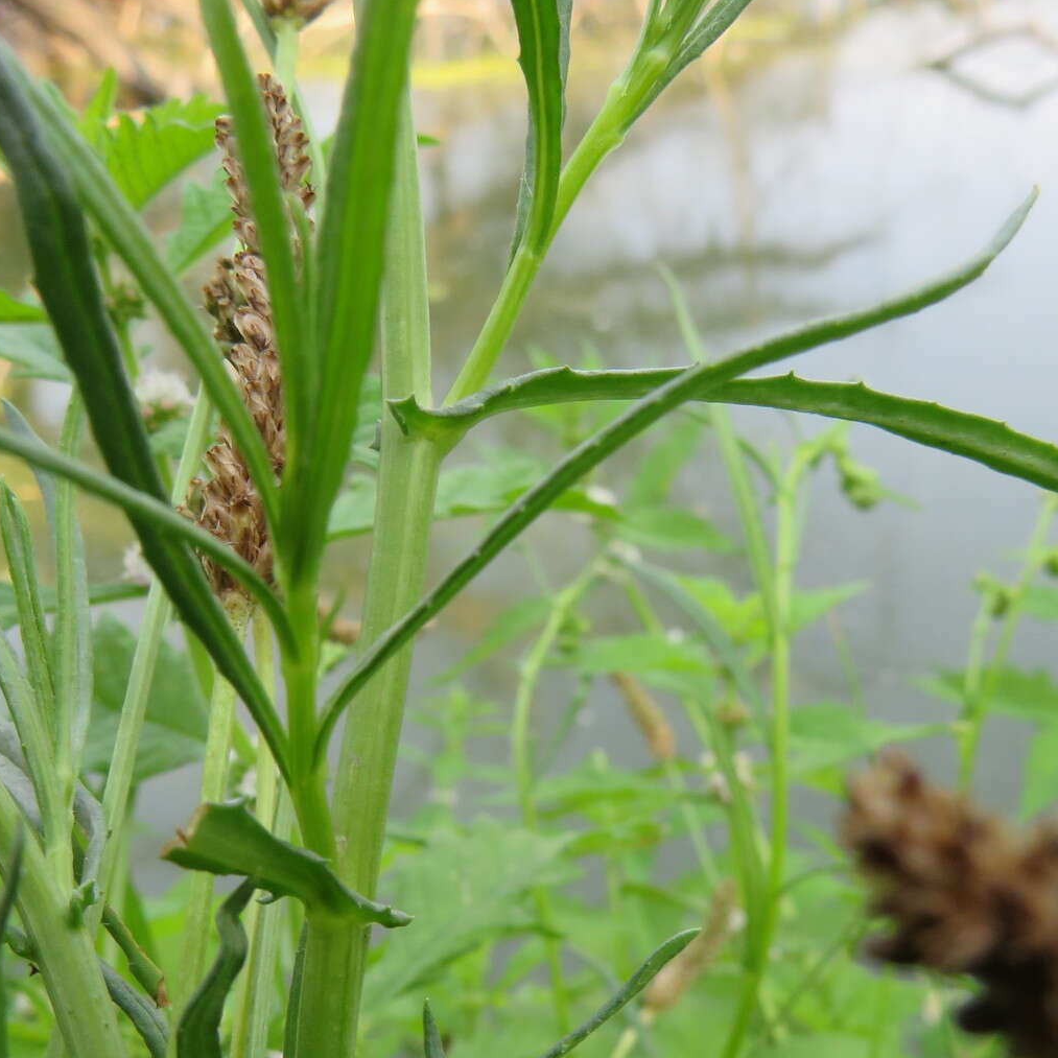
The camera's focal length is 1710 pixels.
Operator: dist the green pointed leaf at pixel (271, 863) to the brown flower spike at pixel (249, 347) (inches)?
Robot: 2.1 inches
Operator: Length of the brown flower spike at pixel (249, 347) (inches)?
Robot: 1.9 inches
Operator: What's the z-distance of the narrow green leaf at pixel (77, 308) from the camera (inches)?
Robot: 4.4 inches
